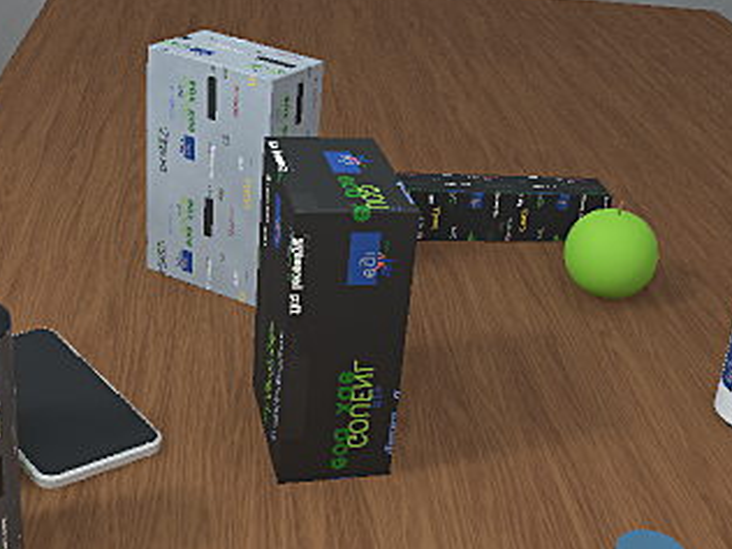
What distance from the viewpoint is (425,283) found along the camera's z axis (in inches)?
33.60

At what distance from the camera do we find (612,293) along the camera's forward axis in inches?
32.77

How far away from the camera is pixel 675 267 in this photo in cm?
91.8

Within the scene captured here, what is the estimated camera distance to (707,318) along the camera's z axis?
0.841 meters
